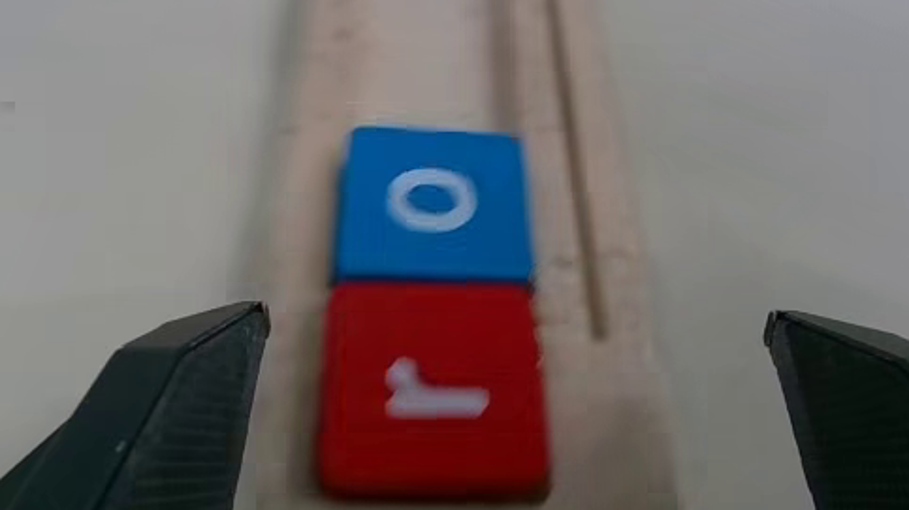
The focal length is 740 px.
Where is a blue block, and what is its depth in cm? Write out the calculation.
Position in the image: (431, 198)
Endpoints: (342, 202), (526, 206)
Size in the image = sqrt((526 - 342)**2 + (206 - 202)**2) = 184 px
Real size ~ 3.0 cm
Depth = focal length * real size / size in the image = 740 * 3.0 / 184 = 12.1 cm
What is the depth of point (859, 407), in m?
0.080
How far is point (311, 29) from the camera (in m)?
0.158
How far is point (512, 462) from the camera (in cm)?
9.7
